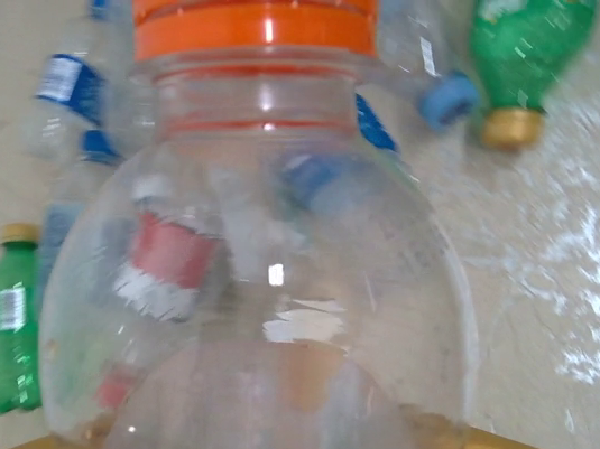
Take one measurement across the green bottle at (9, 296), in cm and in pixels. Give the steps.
Real span ~ 15.6 cm
Edge pixels: (9, 224), (11, 409)
Apparent span = sqrt((11 - 9)**2 + (409 - 224)**2) = 185 px
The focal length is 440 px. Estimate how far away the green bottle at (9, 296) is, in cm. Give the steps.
Distance = focal length * real span / apparent span = 440 * 15.6 / 185 = 37.1 cm
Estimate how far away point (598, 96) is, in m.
0.250
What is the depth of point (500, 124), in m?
0.244
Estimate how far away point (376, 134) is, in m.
0.248
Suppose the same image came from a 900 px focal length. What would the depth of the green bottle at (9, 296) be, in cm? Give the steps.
Distance = focal length * real span / apparent span = 900 * 15.6 / 185 = 75.9 cm
